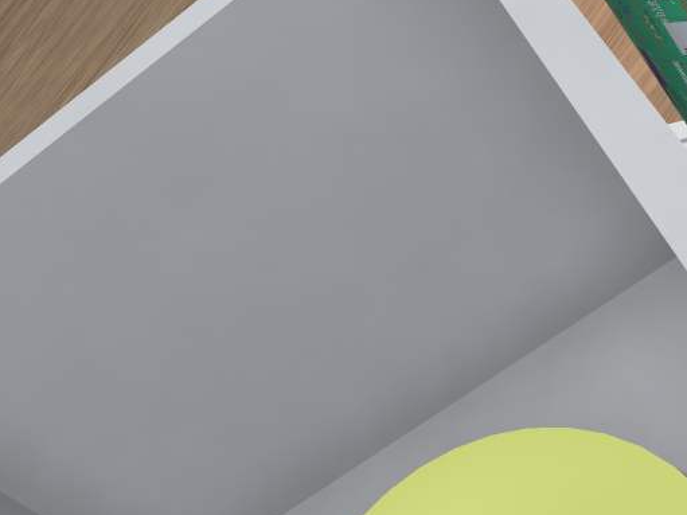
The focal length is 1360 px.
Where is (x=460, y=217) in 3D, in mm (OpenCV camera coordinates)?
(43, -15, 510)

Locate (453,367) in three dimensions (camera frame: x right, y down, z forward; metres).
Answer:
(0.045, 0.045, 0.562)

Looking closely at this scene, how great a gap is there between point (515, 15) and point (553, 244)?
19.9 cm

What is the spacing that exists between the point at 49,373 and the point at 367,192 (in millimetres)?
138

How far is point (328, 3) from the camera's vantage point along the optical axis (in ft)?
1.43

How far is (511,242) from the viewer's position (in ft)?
1.72

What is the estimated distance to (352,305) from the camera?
52.5cm

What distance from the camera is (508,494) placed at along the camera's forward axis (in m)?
0.52

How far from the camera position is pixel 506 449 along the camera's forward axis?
527 mm

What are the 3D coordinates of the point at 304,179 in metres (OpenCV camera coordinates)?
(-0.014, -0.027, 0.479)

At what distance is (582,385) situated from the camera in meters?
0.55

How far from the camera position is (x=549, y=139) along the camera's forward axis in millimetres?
497

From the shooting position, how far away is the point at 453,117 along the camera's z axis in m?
0.48

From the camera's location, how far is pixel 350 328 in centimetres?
53.3

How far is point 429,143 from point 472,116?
1.8 cm
